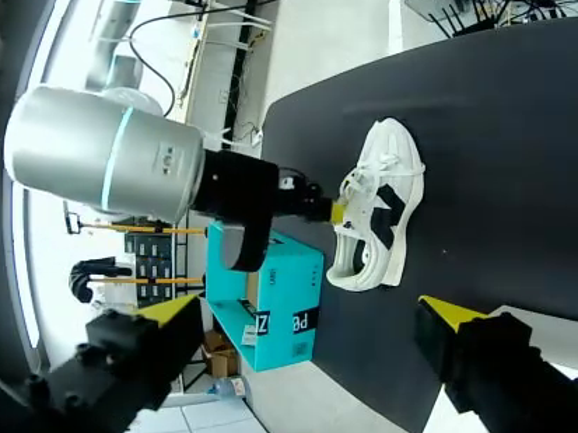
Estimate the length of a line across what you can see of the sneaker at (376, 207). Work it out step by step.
True size ≈ 27.4 cm
Endpoints: (355, 291), (399, 124)
Size in pixels = √((399 - 355)² + (291 - 124)²) = 173 px
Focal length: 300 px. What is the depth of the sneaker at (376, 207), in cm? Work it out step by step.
Distance = focal length · true size / size in pixels = 300 · 27.4 / 173 = 47.5 cm
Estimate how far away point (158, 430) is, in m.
2.000
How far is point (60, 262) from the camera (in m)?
2.377
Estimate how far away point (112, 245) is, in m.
2.694
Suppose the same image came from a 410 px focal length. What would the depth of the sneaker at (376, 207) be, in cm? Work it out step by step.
Distance = focal length · true size / size in pixels = 410 · 27.4 / 173 = 64.9 cm
